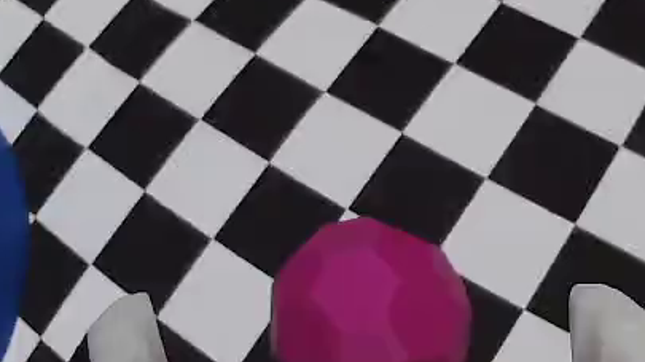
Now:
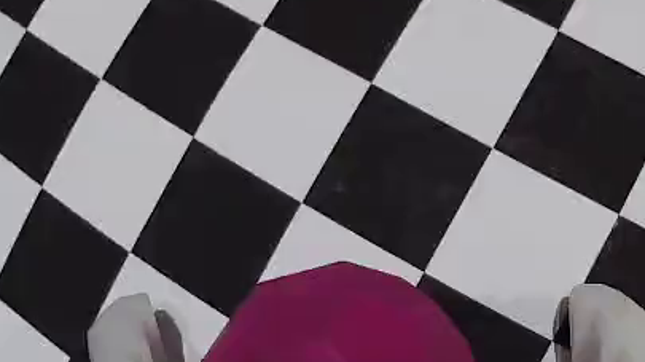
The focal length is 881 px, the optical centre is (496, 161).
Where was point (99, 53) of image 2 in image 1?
[198, 102]
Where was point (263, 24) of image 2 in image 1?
[326, 91]
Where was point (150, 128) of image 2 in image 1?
[236, 154]
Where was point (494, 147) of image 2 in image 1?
[487, 177]
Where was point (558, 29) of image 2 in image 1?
[535, 103]
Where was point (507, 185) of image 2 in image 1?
[496, 203]
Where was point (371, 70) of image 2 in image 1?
[402, 125]
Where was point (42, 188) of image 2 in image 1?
[145, 192]
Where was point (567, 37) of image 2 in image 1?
[541, 109]
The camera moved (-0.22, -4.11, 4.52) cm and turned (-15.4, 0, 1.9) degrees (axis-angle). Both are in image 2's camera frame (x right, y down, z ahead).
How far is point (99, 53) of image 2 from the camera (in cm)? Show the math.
Match in image 1: (198, 102)
Lens distortion: too large to triangulate
Depth ≈ 12.7 cm
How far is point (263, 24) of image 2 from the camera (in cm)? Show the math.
Match in image 1: (326, 91)
Lens distortion: too large to triangulate
Depth ≈ 12.8 cm
